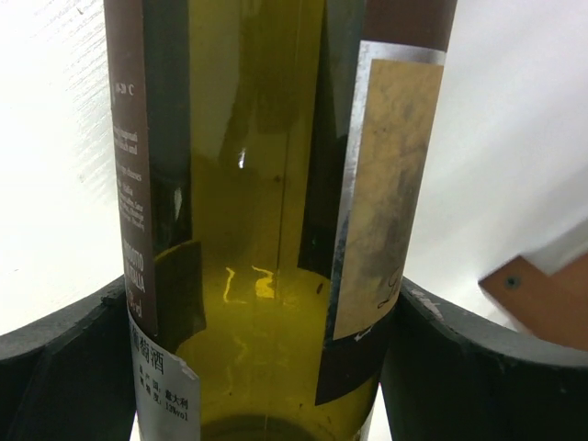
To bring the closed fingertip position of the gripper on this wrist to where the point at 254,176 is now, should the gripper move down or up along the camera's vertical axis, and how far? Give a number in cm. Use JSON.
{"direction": "up", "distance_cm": 2.7}

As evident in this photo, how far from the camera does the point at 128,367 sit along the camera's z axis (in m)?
0.11

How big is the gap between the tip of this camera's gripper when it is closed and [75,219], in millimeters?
88

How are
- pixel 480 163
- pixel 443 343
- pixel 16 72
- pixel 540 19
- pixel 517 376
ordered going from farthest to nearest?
pixel 480 163
pixel 540 19
pixel 16 72
pixel 443 343
pixel 517 376

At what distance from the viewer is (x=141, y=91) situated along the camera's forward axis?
0.227 ft

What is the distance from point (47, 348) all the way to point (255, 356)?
0.134 feet

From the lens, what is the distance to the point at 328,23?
65 mm

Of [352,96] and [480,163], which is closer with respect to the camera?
[352,96]

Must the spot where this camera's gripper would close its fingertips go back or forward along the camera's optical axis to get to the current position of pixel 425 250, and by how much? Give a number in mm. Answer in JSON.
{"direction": "forward", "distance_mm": 74}

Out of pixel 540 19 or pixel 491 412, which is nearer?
pixel 491 412

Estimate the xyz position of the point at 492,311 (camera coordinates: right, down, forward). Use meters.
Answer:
(0.126, 0.058, 0.260)

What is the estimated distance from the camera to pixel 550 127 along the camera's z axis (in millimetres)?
206

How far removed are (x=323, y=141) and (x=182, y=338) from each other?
0.164 ft

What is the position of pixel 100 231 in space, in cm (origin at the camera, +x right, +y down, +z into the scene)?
(-8.7, 0.5, 17.2)

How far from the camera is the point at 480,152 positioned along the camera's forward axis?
0.20m

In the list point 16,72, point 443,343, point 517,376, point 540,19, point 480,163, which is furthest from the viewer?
point 480,163

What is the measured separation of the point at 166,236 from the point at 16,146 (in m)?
0.12

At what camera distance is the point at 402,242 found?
0.299ft

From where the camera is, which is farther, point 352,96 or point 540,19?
point 540,19

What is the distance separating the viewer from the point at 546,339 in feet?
0.67

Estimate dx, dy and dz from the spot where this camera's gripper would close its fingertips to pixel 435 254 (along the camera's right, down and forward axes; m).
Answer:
(0.090, 0.000, 0.077)

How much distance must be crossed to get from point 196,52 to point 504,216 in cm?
20.8

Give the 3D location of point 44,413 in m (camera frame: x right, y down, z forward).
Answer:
(-0.047, 0.036, 0.070)

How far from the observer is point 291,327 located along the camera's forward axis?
0.273 ft

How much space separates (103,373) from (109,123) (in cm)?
10.0

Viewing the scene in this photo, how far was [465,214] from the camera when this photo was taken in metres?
0.22
